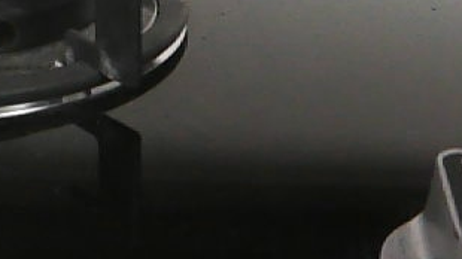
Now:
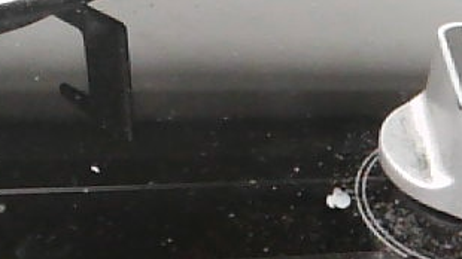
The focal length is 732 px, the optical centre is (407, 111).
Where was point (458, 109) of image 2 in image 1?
[454, 236]
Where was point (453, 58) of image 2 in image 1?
[451, 186]
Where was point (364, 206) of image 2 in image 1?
out of view
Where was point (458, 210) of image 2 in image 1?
out of view
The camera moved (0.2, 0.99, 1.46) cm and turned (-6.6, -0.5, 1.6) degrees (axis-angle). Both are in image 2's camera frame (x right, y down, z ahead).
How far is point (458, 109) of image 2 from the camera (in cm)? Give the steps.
Match in image 1: (454, 236)
Lens distortion: small
With the camera's turn undone = (454, 236) rotated by (6.6, 0.5, -1.6) degrees = (462, 149)
Shift in y = 149 - 109 = 40 px
Pixels from centre = 149 - 111 = 38 px
Depth = (focal length * move down - pixels from centre * move ahead) / shift = (732 * 0.99 - 38 * 1.46) / 40 = (724.68 - 55.48) / 40 = 669.2 / 40 = 16.7 cm
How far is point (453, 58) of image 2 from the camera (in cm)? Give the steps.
Match in image 1: (451, 186)
Lens distortion: small
With the camera's turn undone = (451, 186) rotated by (6.6, 0.5, -1.6) degrees = (458, 100)
Shift in y = 100 - 58 = 42 px
Pixels from centre = 100 - 111 = -11 px
Depth = (focal length * move down - pixels from centre * move ahead) / shift = (732 * 0.99 - (-11) * 1.46) / 42 = (724.68 - (-16.06)) / 42 = 740.74 / 42 = 17.6 cm
